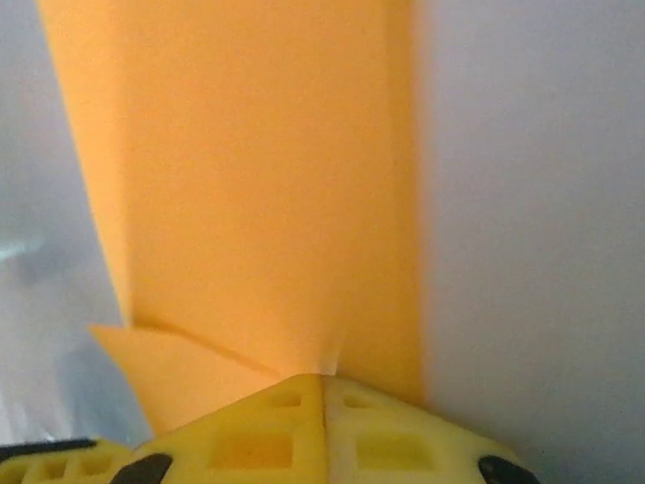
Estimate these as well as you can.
The distance between the lens and pixel [486, 102] is 0.057 metres.
Pixel [555, 399] is at a depth of 0.064 metres.
Looking through the camera, pixel [296, 36] is about 0.072 metres away.
Along the camera's viewing axis, pixel [387, 404] is 0.079 metres out.
The Euclidean distance from pixel [497, 365] to pixel [555, 399] measures 0.008 metres.
The vector from pixel [296, 36] to pixel [387, 404] has a length of 0.058 metres.
Of pixel [125, 123] and pixel [497, 365], nearest the camera position is pixel [497, 365].
The depth of pixel [362, 168] is 0.072 metres.
